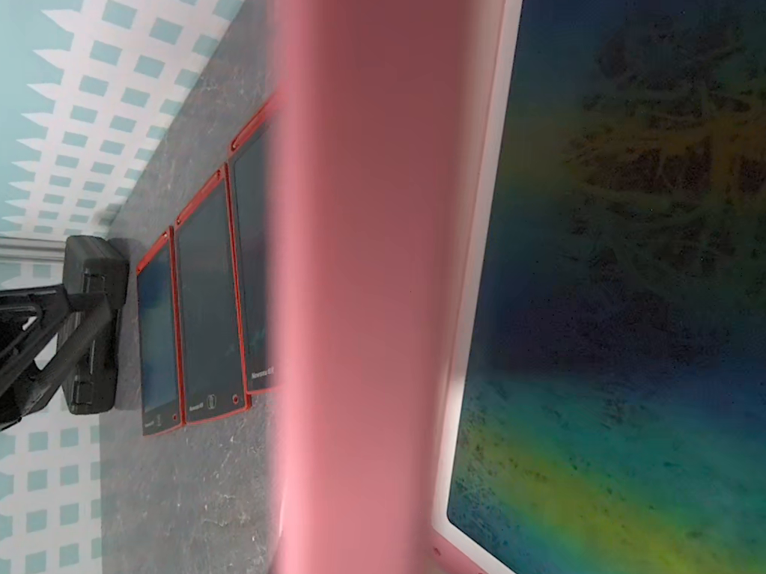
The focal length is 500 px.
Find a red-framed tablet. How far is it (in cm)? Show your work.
Pixel: (210, 305)
Edge pixels: (196, 194), (217, 418)
Apparent size = √((217 − 196)² + (418 − 194)²) = 225 px
Real size ≈ 22.3 cm
Distance = focal length × real size / apparent size = 500 × 22.3 / 225 = 49.6 cm
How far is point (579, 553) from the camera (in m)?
0.20
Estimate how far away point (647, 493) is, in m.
0.18
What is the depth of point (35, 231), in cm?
93.2
